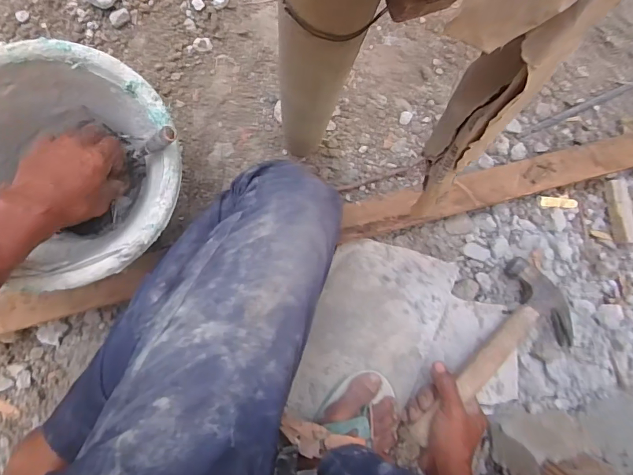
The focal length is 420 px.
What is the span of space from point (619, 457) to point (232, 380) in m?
0.505

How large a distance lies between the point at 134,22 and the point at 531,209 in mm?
660

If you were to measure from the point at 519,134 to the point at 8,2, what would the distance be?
0.777m

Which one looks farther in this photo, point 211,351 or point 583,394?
point 583,394

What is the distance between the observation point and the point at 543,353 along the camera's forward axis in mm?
669

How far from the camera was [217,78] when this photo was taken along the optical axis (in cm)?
59.3

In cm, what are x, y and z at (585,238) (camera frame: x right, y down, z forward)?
(42.7, -0.1, 70.5)

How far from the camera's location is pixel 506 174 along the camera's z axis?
0.646 metres

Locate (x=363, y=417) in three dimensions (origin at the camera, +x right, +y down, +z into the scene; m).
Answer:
(0.062, 0.246, 0.602)

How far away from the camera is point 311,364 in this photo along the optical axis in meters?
0.622

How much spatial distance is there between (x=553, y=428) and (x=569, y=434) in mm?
19

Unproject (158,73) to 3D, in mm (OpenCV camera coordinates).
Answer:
(-230, -238, 572)

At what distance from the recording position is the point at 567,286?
0.701 metres

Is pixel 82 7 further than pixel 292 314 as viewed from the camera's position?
Yes

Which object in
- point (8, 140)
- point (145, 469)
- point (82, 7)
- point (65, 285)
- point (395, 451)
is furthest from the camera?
point (395, 451)

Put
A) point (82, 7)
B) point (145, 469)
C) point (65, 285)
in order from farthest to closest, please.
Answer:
point (82, 7) > point (65, 285) > point (145, 469)

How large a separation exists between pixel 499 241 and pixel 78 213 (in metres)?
0.585

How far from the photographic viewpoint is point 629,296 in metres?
0.724

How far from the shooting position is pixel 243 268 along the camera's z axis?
420mm

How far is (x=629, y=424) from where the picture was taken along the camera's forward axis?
0.614m

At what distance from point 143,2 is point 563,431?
2.752 feet

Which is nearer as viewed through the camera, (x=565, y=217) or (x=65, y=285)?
(x=65, y=285)

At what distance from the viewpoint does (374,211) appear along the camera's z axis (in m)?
0.598
